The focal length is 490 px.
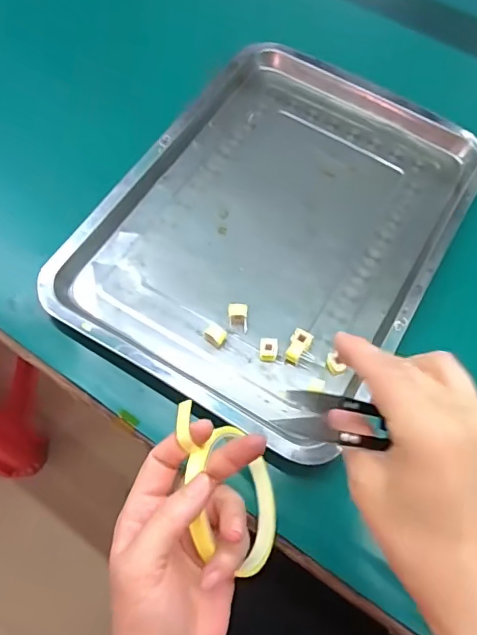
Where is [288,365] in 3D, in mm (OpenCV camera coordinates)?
(42, 40, 414)

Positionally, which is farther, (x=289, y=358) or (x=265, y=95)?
(x=265, y=95)

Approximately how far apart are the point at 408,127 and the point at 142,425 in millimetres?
411

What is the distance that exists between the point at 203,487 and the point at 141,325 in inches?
7.48

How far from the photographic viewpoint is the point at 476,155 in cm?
49.4

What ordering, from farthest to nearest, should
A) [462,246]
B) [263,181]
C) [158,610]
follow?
[462,246] → [263,181] → [158,610]

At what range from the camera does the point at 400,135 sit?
524mm

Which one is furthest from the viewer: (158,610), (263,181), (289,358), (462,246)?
(462,246)

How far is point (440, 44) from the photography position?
23.74 inches

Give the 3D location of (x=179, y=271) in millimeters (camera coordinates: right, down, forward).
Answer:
(-55, -42, 454)

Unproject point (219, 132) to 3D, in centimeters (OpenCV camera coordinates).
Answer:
(-2.0, -19.3, 51.5)

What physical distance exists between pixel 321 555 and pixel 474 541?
0.21 meters

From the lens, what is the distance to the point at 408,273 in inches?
17.67

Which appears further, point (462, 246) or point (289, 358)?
point (462, 246)

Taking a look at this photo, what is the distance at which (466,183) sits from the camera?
0.49 m

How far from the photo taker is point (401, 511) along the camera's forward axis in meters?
0.21

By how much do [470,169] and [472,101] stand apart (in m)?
0.13

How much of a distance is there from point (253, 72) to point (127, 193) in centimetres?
20.5

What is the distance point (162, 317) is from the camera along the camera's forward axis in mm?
432

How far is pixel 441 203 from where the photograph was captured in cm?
47.9

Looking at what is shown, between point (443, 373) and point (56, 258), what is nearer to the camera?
point (443, 373)

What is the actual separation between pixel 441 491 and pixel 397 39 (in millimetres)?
605

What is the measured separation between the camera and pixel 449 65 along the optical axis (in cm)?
58.7
